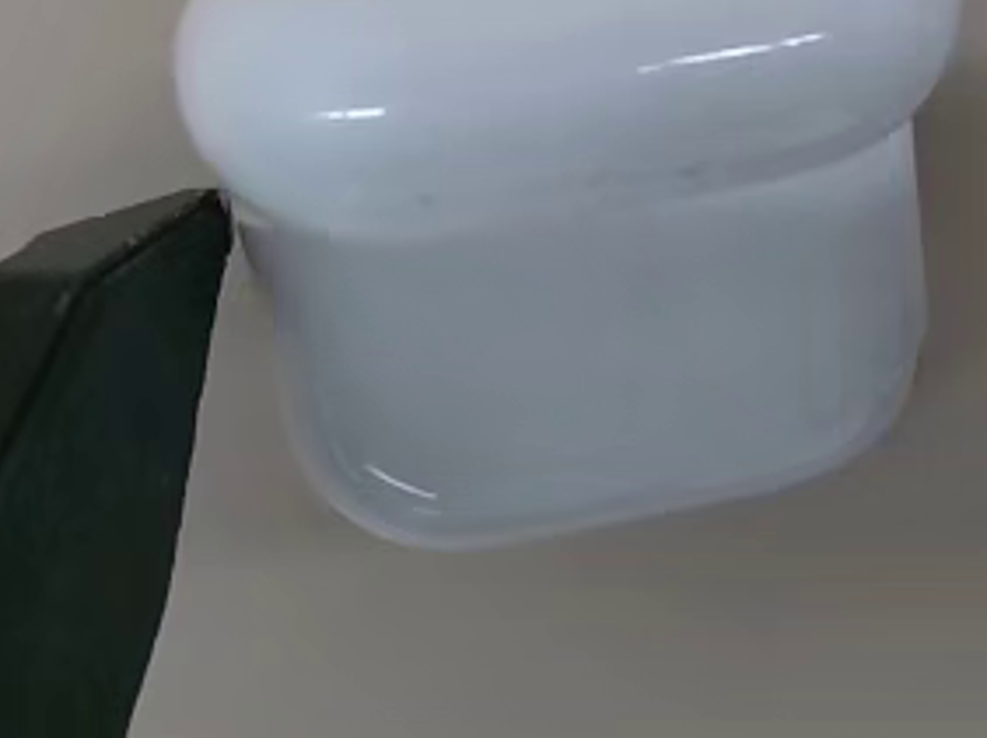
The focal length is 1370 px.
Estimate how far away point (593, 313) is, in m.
0.09
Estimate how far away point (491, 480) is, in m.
0.10
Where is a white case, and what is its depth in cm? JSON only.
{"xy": [579, 183], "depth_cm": 8.5}
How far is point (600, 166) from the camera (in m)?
0.08
